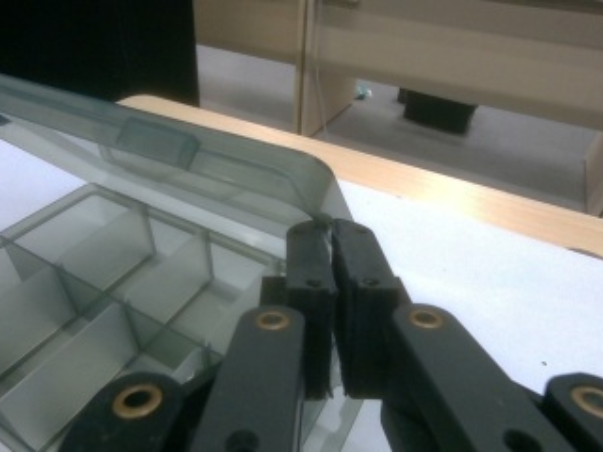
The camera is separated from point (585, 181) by 1.7 m.
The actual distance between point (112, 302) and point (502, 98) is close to 1.5 m.
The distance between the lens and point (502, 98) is 1.4 m.
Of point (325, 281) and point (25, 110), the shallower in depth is point (325, 281).
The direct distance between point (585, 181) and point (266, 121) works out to 1.4 m.
